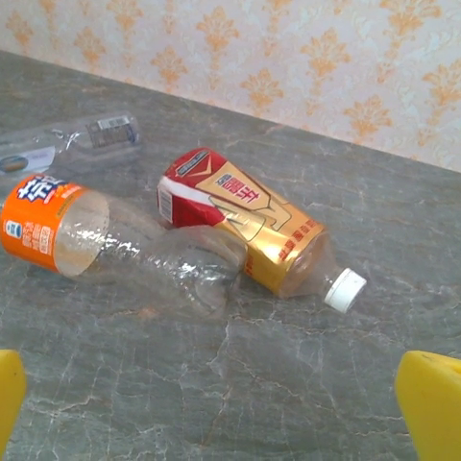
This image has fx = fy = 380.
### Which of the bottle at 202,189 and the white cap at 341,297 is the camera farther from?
The bottle

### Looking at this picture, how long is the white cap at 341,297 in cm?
Approximately 2.9 centimetres

